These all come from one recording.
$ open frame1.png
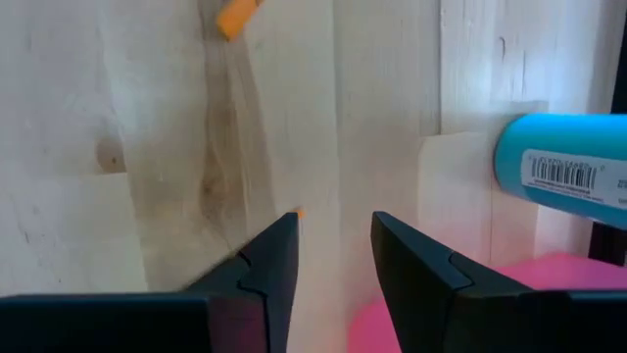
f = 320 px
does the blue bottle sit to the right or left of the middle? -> Right.
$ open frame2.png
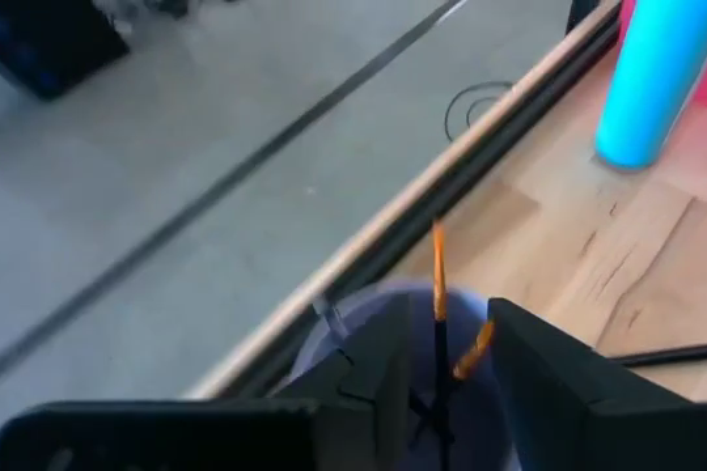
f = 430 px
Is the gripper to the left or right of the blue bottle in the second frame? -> Left.
